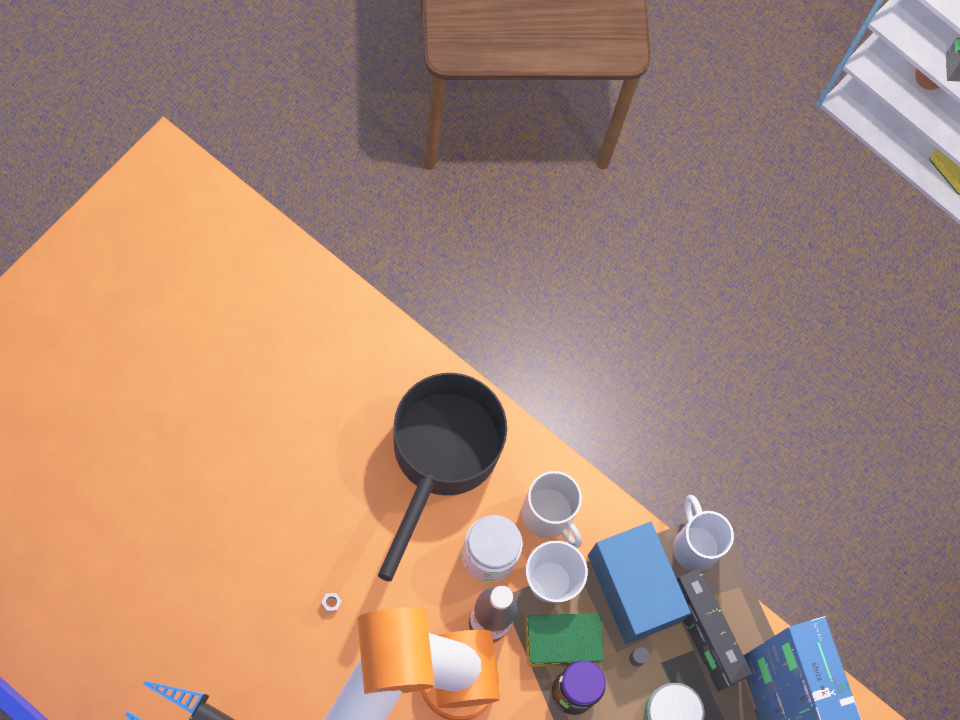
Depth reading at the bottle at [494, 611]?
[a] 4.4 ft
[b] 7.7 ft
[b] 7.7 ft
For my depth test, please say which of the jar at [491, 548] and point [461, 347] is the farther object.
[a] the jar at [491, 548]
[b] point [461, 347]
[b] point [461, 347]
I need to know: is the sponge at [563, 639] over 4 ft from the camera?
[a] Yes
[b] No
[a] Yes
